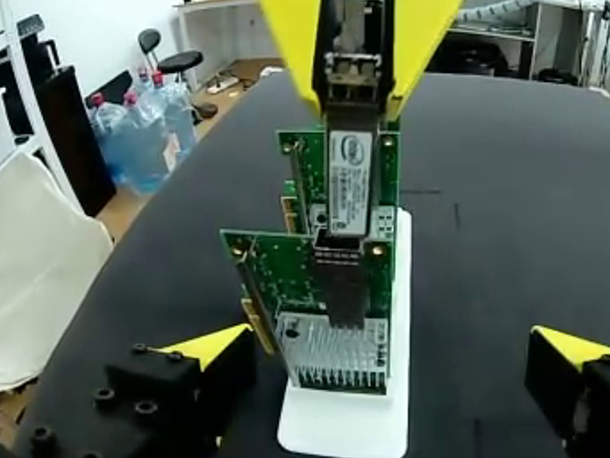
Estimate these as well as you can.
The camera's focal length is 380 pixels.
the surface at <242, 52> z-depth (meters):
3.20
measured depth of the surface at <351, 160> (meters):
0.10
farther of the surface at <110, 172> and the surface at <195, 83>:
surface at <195, 83>
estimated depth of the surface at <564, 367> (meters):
0.07
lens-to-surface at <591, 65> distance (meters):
1.83
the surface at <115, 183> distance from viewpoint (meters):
1.89
